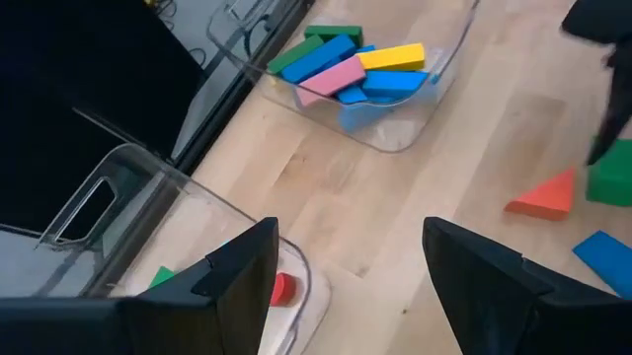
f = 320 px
**Question:** Which way should the gripper move sideways to bump into the cyan block at (391,84), right or left, from the camera's view?
[A] right [B] left
**Answer:** A

**Question:** If the arm carries something sideways from the green block at (608,188) to the cyan block at (391,84), which direction does it move across the picture, right or left?
[A] left [B] right
**Answer:** A

**Question:** In a photo editor, should I drag the green block at (608,188) left or right to bring it horizontally closer to the green cube at (328,33)?
[A] left [B] right
**Answer:** A

**Question:** If a photographer sorted just the green cube at (328,33) and the blue block at (602,251) into near and far layers, would the blue block at (602,251) go in the background or the foreground?
[A] the background [B] the foreground
**Answer:** B

**Question:** If you crop this photo a little at a time from the top edge, which of the cyan block at (391,84) or the blue block at (602,251) gets cut off first?
[A] the blue block [B] the cyan block
**Answer:** B

**Question:** To line the green cube at (328,33) up horizontally with the blue block at (602,251) in the image, which way should it not slide, right or left?
[A] left [B] right
**Answer:** A

